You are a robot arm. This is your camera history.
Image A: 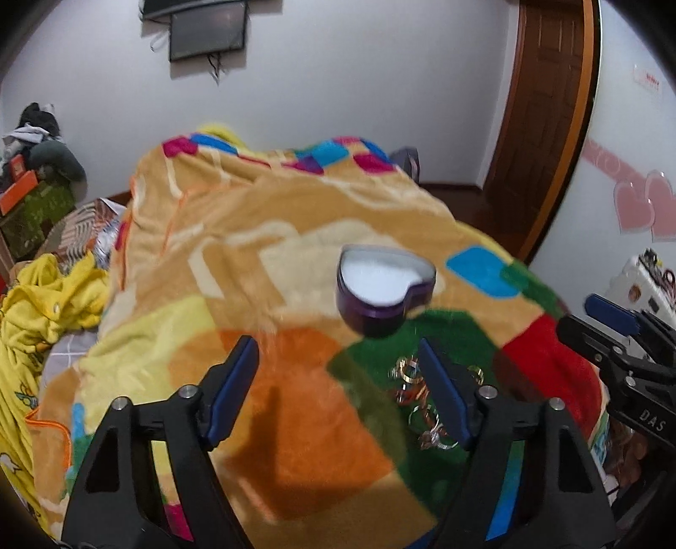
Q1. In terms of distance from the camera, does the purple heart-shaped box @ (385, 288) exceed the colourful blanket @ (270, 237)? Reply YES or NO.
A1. NO

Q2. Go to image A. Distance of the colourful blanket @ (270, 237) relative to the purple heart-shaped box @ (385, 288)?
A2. Roughly 6.3 in in a straight line.

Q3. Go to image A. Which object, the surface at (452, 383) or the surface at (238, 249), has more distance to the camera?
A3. The surface at (238, 249) is further.

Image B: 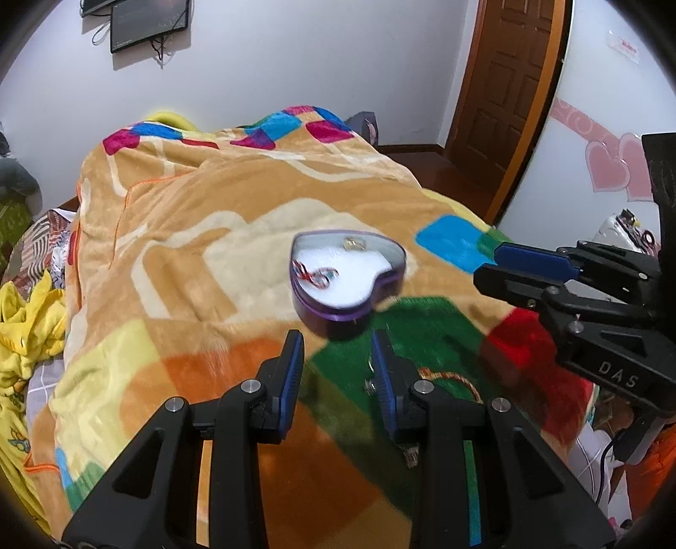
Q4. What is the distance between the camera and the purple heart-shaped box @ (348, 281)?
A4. It's 8.1 in away.

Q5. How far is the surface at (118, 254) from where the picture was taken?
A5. Depth: 11.8 in.

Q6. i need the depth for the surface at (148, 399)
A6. 4.3 in, roughly.

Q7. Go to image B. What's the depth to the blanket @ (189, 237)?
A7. 9.8 in or so.

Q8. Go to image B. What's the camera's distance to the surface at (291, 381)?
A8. The camera is 3.4 in from the surface at (291, 381).

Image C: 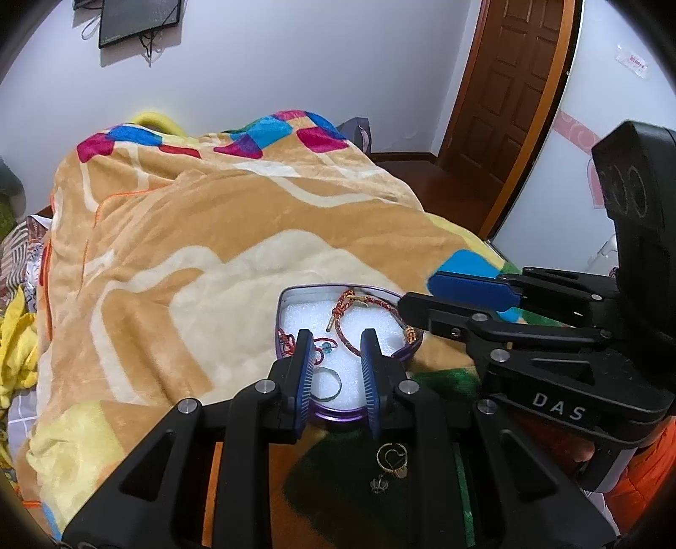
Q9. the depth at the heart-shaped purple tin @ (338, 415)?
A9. Approximately 4.7 in.

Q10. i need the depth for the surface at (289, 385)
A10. Looks like 3.1 in.

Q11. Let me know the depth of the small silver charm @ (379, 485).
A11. 4.4 in from the camera.

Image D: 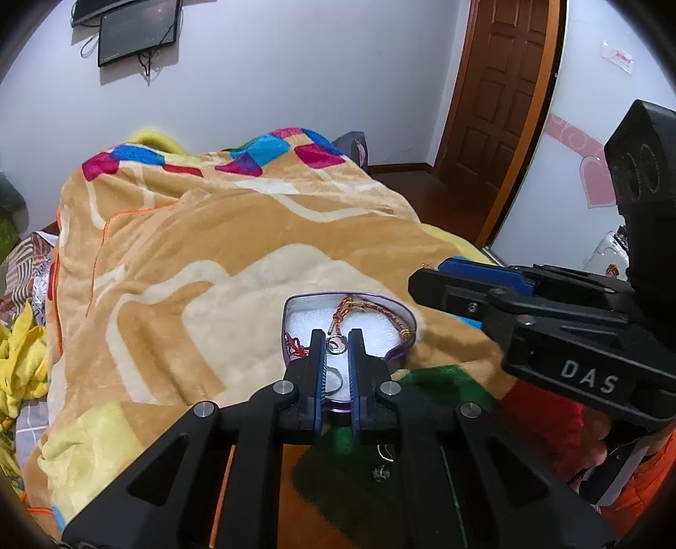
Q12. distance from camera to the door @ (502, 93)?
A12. The depth is 46.2 in.

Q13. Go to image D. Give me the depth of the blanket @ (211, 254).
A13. 9.5 in or so.

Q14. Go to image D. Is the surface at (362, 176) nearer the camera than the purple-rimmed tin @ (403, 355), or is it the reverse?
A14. The purple-rimmed tin @ (403, 355), by the look of it.

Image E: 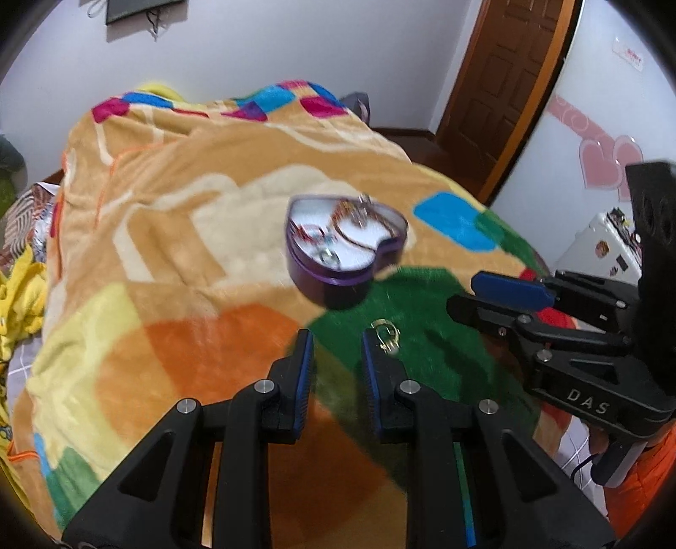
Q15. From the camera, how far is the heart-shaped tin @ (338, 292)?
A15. Close to 6.6 in.

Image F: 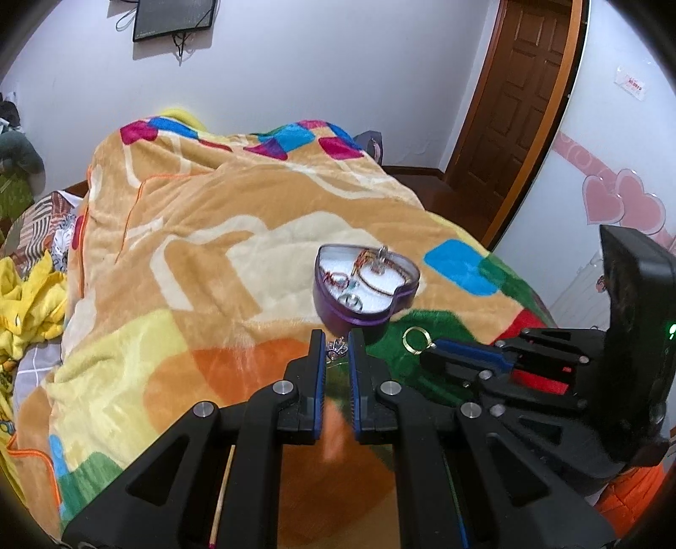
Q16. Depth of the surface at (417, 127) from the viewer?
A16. Roughly 66.3 in from the viewpoint.

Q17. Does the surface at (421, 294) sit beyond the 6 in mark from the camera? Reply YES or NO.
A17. YES

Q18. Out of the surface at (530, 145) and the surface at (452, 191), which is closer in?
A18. The surface at (530, 145) is nearer the lens.

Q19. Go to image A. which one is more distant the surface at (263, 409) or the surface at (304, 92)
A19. Farther: the surface at (304, 92)

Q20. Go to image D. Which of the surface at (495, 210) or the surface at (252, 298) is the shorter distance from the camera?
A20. The surface at (252, 298) sits closer.

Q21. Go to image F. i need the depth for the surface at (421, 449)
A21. Roughly 2.0 in.

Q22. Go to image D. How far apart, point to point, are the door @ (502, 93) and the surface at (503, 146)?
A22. Somewhere around 15.7 in.

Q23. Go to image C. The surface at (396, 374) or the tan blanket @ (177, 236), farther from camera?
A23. Looks like the tan blanket @ (177, 236).

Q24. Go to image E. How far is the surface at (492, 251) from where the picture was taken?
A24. I'd say 9.4 in.

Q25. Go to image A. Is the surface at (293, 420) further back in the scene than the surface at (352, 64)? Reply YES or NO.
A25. NO

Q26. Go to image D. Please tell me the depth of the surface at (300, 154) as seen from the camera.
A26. I'd estimate 24.5 in.

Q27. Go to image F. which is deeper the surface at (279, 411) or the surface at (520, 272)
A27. Farther: the surface at (520, 272)

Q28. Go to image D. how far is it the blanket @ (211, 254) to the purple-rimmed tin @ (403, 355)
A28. 8.0 in or so.

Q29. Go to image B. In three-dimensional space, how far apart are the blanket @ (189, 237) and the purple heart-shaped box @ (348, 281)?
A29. Estimated: 7.1 in.

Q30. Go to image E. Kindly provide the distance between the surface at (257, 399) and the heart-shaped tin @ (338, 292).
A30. Best guess: 4.1 in.

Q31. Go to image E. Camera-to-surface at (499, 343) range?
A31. Roughly 6.8 in from the viewpoint.

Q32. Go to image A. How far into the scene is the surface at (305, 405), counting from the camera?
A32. Roughly 5.6 in from the viewpoint.

